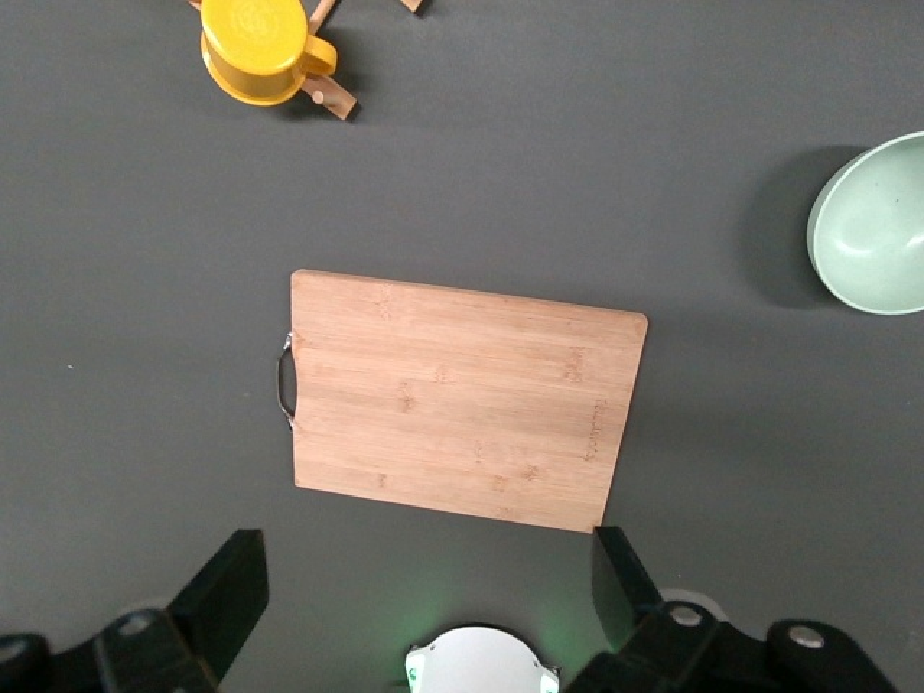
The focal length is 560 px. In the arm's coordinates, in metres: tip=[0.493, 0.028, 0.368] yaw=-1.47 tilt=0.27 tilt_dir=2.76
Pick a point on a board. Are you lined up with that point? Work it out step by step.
Board: pixel (454, 400)
Spot straight below the gripper: (507, 289)
Gap right in the picture ≈ -0.050 m
Gap up in the picture ≈ -0.109 m
Picture right, in the arm's axes = (cos(yaw), sin(yaw)) = (cos(-1.47), sin(-1.47)) = (0.101, -0.995)
Picture up, in the arm's axes = (-sin(yaw), cos(yaw)) = (0.995, 0.101)
Move = gap right × picture right + gap up × picture up = -0.050 × (0.101, -0.995) + (-0.109) × (0.995, 0.101) = (-0.114, 0.039) m
Target = tip + move = (0.493, 0.028) + (-0.114, 0.039) = (0.379, 0.067) m
Distance to move = √((-0.114)² + 0.039²) = 0.120 m
Lined up (within 0.02 m)? 0.120 ≥ 0.02, so no
